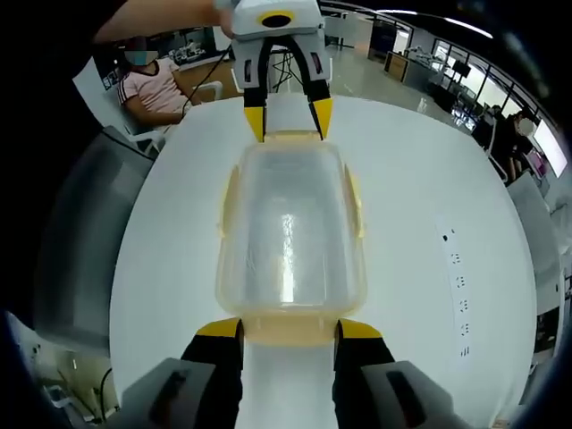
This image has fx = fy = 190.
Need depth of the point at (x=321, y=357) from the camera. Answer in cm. 18.0 cm
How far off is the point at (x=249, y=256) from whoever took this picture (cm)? 18.6 cm
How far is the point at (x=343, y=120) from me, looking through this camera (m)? 0.394 m
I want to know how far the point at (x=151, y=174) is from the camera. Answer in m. 0.320 m
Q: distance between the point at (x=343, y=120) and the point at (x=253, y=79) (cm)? 32.2 cm
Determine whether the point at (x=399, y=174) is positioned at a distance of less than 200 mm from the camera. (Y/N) N
